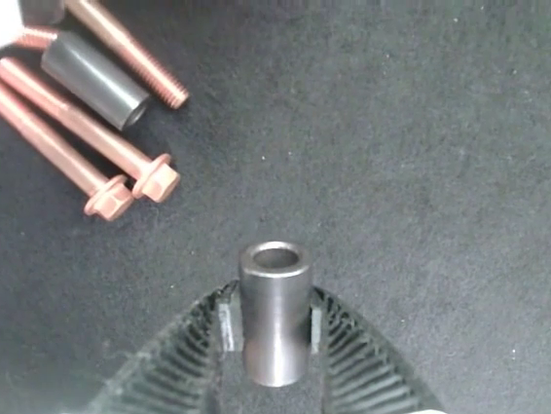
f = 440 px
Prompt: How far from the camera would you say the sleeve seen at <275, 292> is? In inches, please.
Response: 4 inches

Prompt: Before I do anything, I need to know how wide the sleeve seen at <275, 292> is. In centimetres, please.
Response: 2 centimetres

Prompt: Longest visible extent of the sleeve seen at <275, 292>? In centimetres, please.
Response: 4 centimetres

